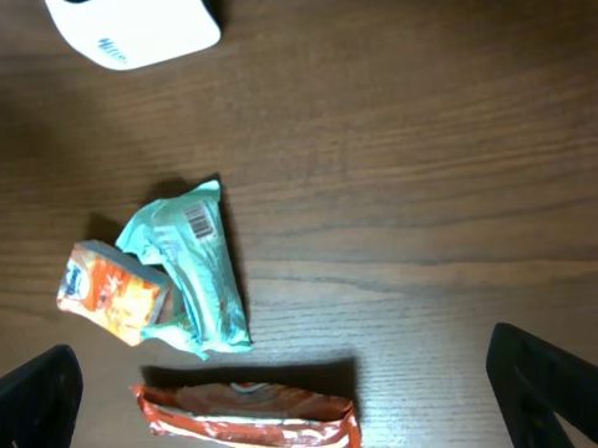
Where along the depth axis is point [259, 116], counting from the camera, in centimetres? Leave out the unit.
27.9
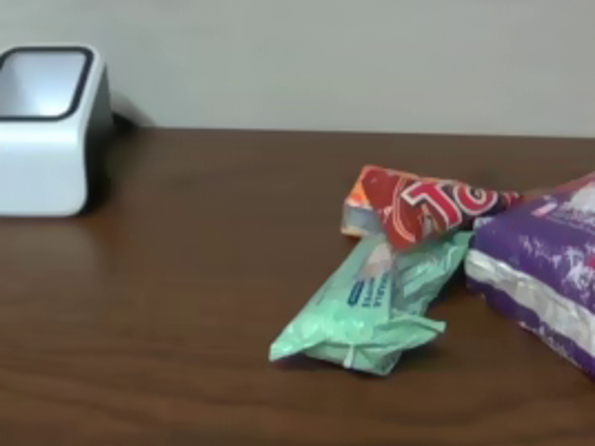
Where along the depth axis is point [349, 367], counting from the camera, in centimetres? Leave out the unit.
34.8
